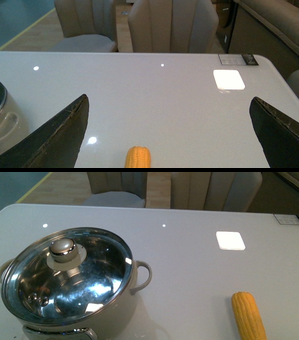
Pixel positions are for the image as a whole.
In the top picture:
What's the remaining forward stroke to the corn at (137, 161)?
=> 5.4 in
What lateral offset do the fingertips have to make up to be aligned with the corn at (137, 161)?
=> 1.4 in to the left
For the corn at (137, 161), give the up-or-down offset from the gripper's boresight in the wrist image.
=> 10.6 in down
